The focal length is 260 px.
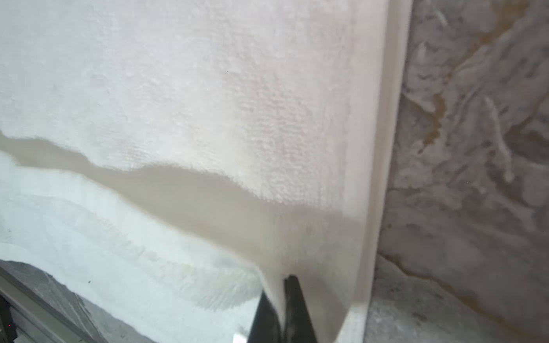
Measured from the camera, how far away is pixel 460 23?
6.3cm

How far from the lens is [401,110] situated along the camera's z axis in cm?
7.6

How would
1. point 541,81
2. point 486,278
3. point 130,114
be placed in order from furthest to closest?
1. point 130,114
2. point 486,278
3. point 541,81

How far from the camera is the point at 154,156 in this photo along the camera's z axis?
109 mm

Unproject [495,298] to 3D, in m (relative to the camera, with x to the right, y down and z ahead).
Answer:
(0.067, 0.036, 0.083)

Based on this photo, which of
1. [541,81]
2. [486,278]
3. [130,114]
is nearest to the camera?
[541,81]

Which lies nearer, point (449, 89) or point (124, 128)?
point (449, 89)

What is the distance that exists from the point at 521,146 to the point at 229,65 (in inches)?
3.37

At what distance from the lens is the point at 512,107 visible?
2.55 inches

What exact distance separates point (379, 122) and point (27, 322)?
43.2 centimetres

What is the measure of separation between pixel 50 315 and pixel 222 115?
340 mm

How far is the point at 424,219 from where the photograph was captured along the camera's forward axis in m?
0.084

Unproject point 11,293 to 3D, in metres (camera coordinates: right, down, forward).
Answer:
(-0.297, 0.127, 0.320)

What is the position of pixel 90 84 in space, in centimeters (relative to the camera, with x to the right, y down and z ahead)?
(-8.1, -3.6, 11.5)

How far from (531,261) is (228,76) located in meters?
0.103

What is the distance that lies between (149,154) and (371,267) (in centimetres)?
9.6

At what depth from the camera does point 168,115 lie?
0.100m

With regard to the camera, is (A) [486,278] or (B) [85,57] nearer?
(A) [486,278]

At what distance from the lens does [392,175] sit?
0.084m

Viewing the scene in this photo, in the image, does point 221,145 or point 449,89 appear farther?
point 221,145

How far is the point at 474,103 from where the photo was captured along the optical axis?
0.224 ft

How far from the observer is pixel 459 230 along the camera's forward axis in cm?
8.1
